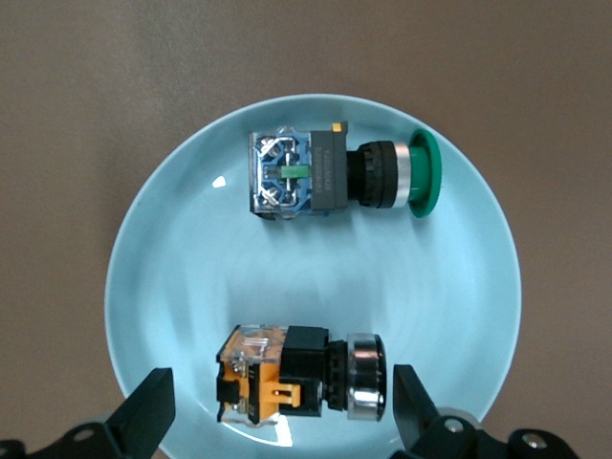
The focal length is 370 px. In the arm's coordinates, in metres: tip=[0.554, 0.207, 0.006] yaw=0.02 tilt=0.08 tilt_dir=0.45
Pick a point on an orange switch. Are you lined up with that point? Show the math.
Orange switch: at (301, 373)
Going straight down, the gripper lands at: (285, 373)
Gap right in the image ≈ 0.006 m
Gap up in the image ≈ 0.008 m
Image right, in the arm's axes = (cos(yaw), sin(yaw)) = (cos(0.02), sin(0.02)) = (1.000, 0.020)
Image up, in the arm's axes = (-sin(yaw), cos(yaw)) = (-0.020, 1.000)
Move = gap right * image right + gap up * image up = 0.006 * (1.000, 0.020) + 0.008 * (-0.020, 1.000) = (0.006, 0.008) m
Target = tip + move = (0.554, 0.207) + (0.006, 0.008) = (0.560, 0.215) m
Length of the move = sqrt(0.006^2 + 0.008^2) = 0.010 m
Lined up (within 0.02 m)? 0.010 < 0.02, so yes
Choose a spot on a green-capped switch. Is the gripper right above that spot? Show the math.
Green-capped switch: at (335, 175)
Going straight down, the gripper lands at: (285, 373)
Gap right in the image ≈ 0.022 m
Gap up in the image ≈ 0.086 m
Image right, in the arm's axes = (cos(yaw), sin(yaw)) = (cos(0.02), sin(0.02)) = (1.000, 0.020)
Image up, in the arm's axes = (-sin(yaw), cos(yaw)) = (-0.020, 1.000)
Move = gap right * image right + gap up * image up = 0.022 * (1.000, 0.020) + 0.086 * (-0.020, 1.000) = (0.020, 0.086) m
Target = tip + move = (0.554, 0.207) + (0.020, 0.086) = (0.574, 0.293) m
Length of the move = sqrt(0.020^2 + 0.086^2) = 0.088 m
Lined up (within 0.02 m)? 0.088 >= 0.02, so no
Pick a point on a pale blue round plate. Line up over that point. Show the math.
Pale blue round plate: at (172, 229)
Going straight down, the gripper lands at: (285, 373)
Gap right in the image ≈ -0.051 m
Gap up in the image ≈ 0.065 m
Image right, in the arm's axes = (cos(yaw), sin(yaw)) = (cos(0.02), sin(0.02)) = (1.000, 0.020)
Image up, in the arm's axes = (-sin(yaw), cos(yaw)) = (-0.020, 1.000)
Move = gap right * image right + gap up * image up = -0.051 * (1.000, 0.020) + 0.065 * (-0.020, 1.000) = (-0.052, 0.064) m
Target = tip + move = (0.554, 0.207) + (-0.052, 0.064) = (0.502, 0.271) m
Length of the move = sqrt((-0.052)^2 + 0.064^2) = 0.082 m
Lined up before the move (within 0.02 m)? 0.082 >= 0.02, so no
